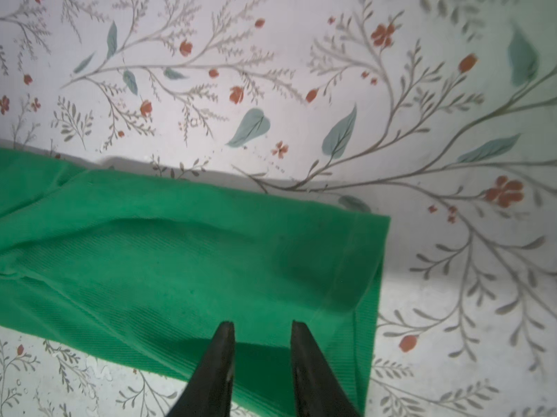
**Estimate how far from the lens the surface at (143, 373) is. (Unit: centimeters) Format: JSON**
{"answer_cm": 18.4}

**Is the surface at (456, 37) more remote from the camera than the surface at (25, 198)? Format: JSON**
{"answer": false}

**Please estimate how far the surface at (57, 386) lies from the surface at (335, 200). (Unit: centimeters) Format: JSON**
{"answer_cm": 29.3}

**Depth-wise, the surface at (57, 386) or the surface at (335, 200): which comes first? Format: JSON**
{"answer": "surface at (335, 200)"}

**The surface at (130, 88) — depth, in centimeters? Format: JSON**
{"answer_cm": 17.9}

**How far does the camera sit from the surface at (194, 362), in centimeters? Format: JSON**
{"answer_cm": 15.1}

